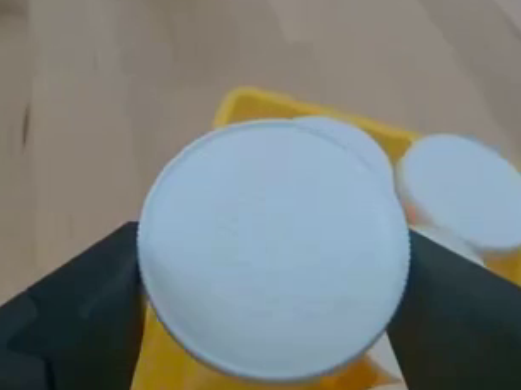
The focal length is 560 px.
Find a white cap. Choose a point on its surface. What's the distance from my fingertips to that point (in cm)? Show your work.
Where the fingertips would meet: pixel (266, 262), depth ≈ 10.9 cm
White cap: pixel (273, 227), depth ≈ 11.1 cm
Ahead = object depth − fingertip depth = 11.1 − 10.9 = 0.2 cm
Right of the fingertips ≈ 0.2 cm
Down from the fingertips ≈ -0.7 cm
Total distance = √(ahead² + right² + down²) = √(0.2² + 0.2² + (-0.7)²) = 0.8 cm
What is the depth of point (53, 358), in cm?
6.0
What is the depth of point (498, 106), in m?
0.298
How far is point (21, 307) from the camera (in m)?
0.071
